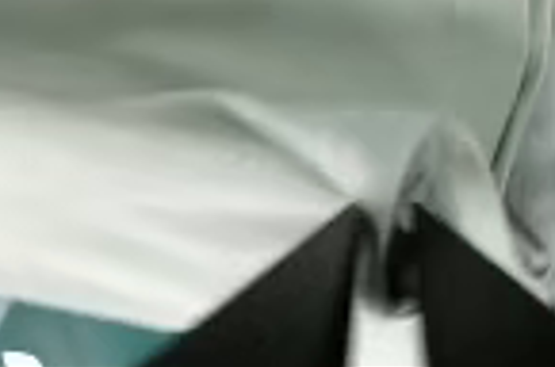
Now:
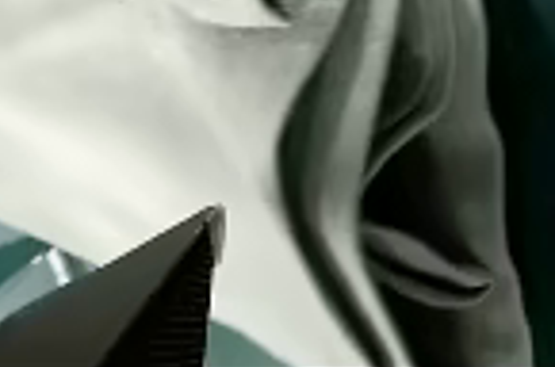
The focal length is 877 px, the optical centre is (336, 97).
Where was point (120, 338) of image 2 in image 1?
on the gripper
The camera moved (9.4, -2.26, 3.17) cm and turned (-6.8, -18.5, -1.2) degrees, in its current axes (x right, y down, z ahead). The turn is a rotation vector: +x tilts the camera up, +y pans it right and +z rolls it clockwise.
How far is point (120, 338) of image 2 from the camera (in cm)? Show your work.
In image 1: it moves with the camera, so can't triangulate
Estimated depth ~ 11.9 cm
